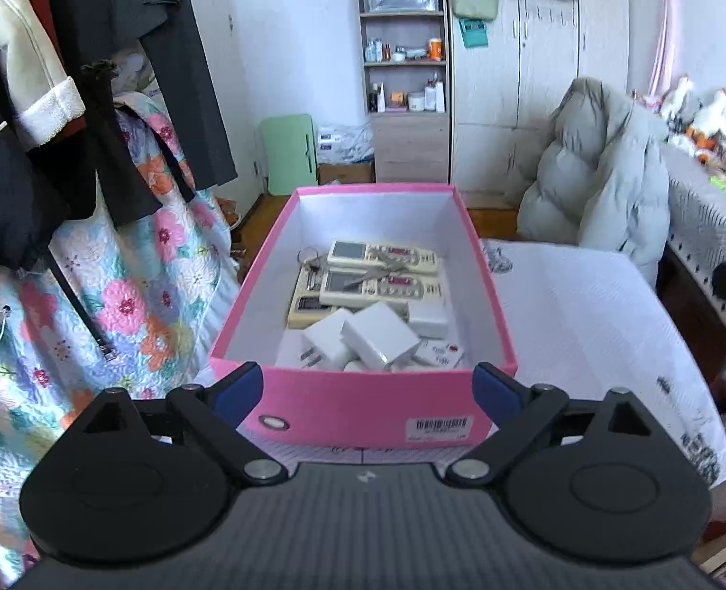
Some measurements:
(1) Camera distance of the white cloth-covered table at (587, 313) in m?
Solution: 0.38 meters
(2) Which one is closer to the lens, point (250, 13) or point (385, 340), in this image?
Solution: point (385, 340)
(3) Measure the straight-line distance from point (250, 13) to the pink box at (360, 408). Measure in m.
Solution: 2.54 meters
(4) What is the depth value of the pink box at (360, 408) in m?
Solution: 0.23 meters
